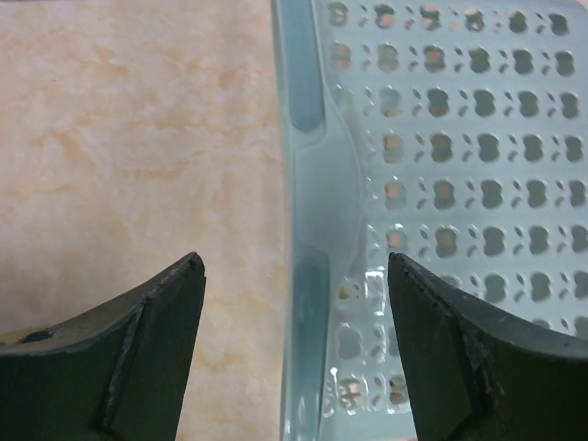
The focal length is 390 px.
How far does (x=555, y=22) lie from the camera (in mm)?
190

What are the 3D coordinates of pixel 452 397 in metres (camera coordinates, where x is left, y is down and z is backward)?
(-0.035, 0.039, -0.087)

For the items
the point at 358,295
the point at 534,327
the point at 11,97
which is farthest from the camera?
the point at 11,97

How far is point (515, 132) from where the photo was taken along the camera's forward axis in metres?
0.185

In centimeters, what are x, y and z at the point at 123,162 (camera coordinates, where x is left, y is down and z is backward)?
(17.1, -5.8, -39.1)

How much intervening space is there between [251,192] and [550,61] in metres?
0.252

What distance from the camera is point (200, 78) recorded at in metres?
0.384

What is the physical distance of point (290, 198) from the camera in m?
0.174

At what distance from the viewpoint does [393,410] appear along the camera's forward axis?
179 mm

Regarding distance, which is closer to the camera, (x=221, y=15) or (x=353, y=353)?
(x=353, y=353)

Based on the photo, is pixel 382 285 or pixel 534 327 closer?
pixel 534 327

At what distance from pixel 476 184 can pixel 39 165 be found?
0.415 m

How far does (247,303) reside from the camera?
0.368 metres

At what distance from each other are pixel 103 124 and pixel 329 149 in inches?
12.21

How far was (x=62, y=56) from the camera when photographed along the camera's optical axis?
0.405m

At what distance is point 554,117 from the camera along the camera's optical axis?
0.614ft

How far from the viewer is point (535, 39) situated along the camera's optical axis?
18.9 centimetres

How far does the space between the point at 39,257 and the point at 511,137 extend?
1.405ft

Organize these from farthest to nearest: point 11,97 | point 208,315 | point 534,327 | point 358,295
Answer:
1. point 11,97
2. point 208,315
3. point 358,295
4. point 534,327

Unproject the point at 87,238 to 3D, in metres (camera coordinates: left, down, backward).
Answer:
(0.207, 0.018, -0.392)

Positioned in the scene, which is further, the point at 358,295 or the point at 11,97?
the point at 11,97

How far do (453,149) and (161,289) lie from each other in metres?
0.144

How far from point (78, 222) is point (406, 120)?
0.346 meters
